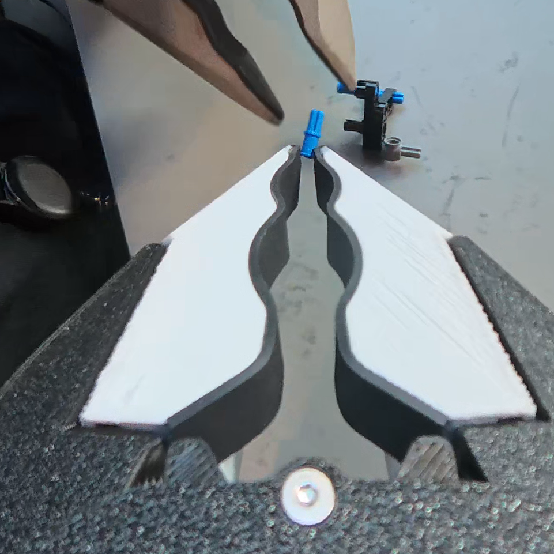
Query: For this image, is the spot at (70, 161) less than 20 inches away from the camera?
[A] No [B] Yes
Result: [B]
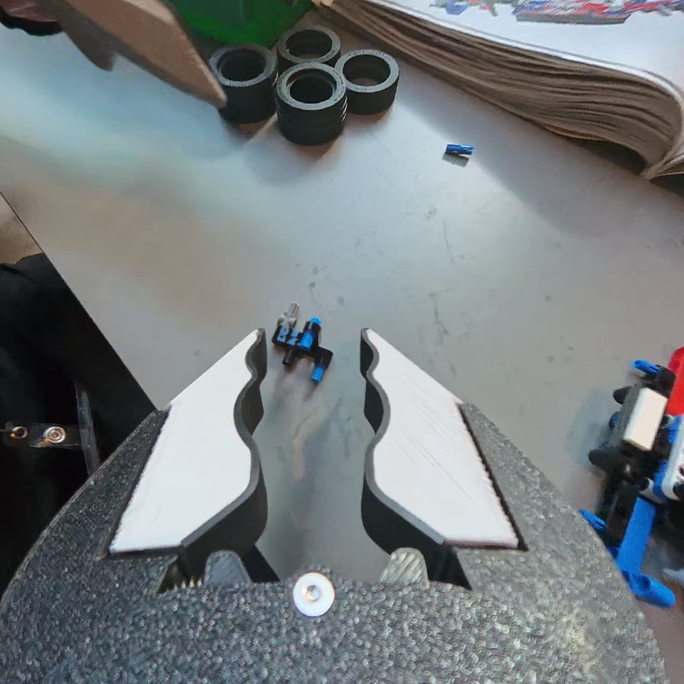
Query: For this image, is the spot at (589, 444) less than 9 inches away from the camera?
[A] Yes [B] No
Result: [A]
